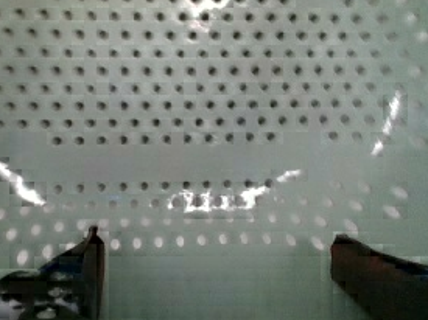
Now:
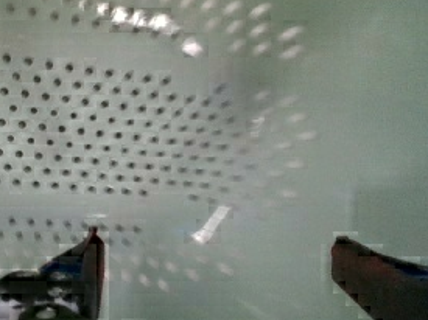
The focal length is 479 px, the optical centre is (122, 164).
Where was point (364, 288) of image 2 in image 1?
on the gripper
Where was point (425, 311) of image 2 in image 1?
on the gripper
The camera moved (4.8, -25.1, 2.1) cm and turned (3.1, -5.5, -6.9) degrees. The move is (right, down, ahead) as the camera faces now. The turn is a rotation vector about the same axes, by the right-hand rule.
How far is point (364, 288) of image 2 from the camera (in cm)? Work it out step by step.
Match in image 1: it moves with the camera, so can't triangulate
Depth by eye ≈ 14.7 cm
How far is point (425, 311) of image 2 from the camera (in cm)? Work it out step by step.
Match in image 1: it moves with the camera, so can't triangulate
Depth by eye ≈ 12.0 cm
